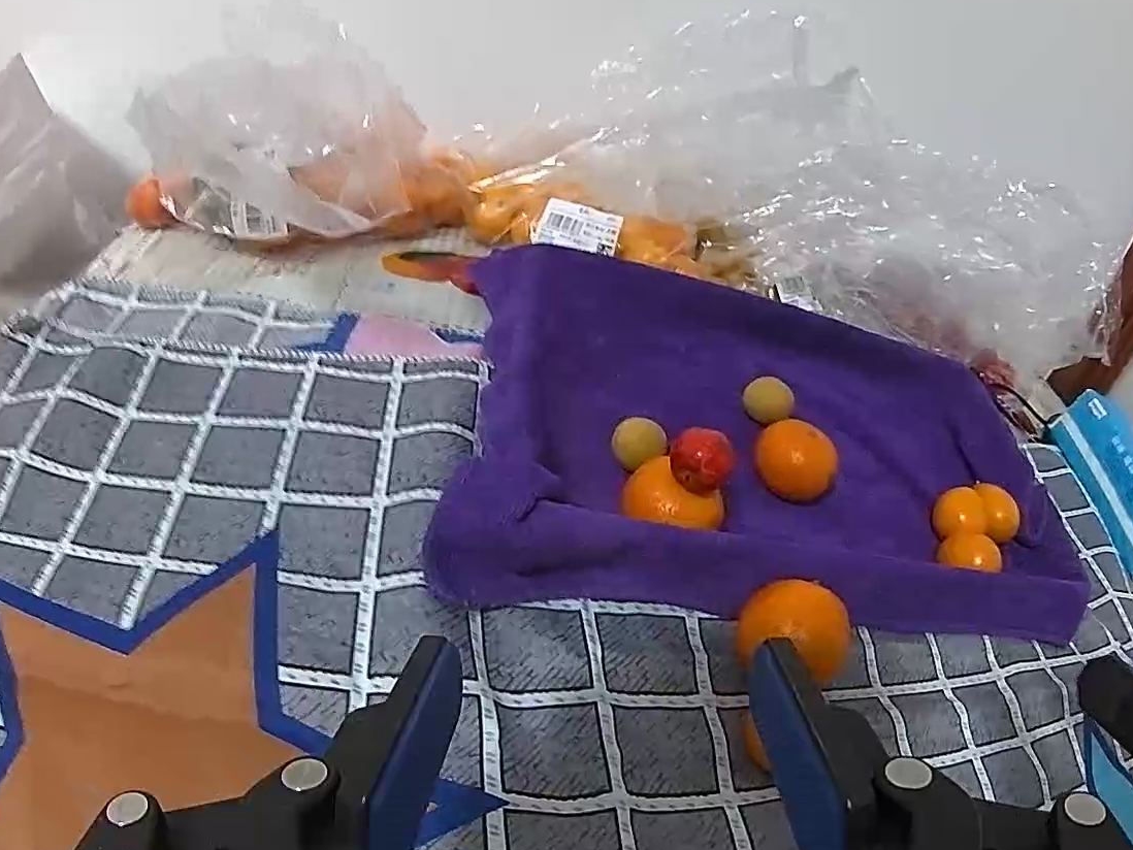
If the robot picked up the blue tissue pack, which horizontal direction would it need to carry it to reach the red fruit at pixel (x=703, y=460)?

left

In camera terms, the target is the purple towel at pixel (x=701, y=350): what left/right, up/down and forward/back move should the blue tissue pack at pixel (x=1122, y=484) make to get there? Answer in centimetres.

left 34.5 cm, then up 8.0 cm, then back 0.2 cm

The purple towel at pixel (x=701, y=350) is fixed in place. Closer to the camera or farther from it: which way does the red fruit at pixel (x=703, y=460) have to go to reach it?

farther

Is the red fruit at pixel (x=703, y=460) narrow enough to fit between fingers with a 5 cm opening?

yes

